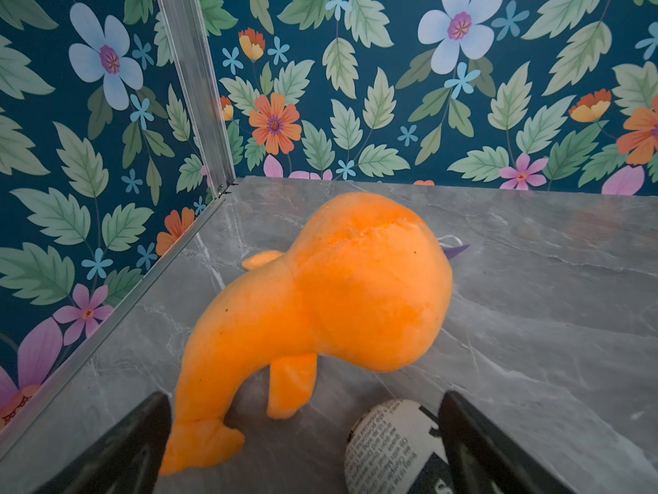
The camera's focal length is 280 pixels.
Prompt: Depth of the black-and-white printed can from the viewer?
Response: The range from the camera to the black-and-white printed can is 143 mm.

Prompt: Which way is the orange plush animal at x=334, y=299, left or right of the gripper jaws?
Response: The orange plush animal is positioned to the gripper's right.

Prompt: How far is it, along the gripper's heading, from the fingertips to the orange plush animal?
Response: In the pointing direction, the distance still to close between the jaws and the orange plush animal is 73 mm.

Prompt: Based on the wrist camera, what up or down move of the end effector aligns it with the black-and-white printed can?
Response: Measured in the wrist cam image, the black-and-white printed can's vertical distance from the end effector's aim line is 62 mm down.

Prompt: Figure out whether the black-and-white printed can lies left or right of the hand.
Response: For alignment with the black-and-white printed can, the direction of travel is right.

